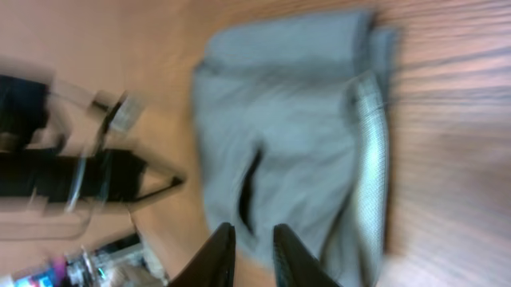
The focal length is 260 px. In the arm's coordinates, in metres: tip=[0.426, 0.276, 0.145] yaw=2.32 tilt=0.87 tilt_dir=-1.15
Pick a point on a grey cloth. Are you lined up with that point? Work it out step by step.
Grey cloth: at (277, 119)
Going straight down, the gripper lands at: (405, 164)
Error right in the image ~ -0.116 m
Error up in the image ~ 0.027 m
Image right, in the arm's axes = (cos(yaw), sin(yaw)) = (cos(2.32), sin(2.32)) = (-0.681, 0.732)
Image up, in the arm's axes = (-sin(yaw), cos(yaw)) = (-0.732, -0.681)
Move = error right * image right + error up * image up = -0.116 * (-0.681, 0.732) + 0.027 * (-0.732, -0.681) = (0.059, -0.103) m
New position = tip + move = (0.426, 0.276) + (0.059, -0.103) = (0.485, 0.173) m
Length of the move = sqrt(0.059**2 + (-0.103)**2) = 0.119 m
Lined up (within 0.02 m)? 0.119 >= 0.02, so no
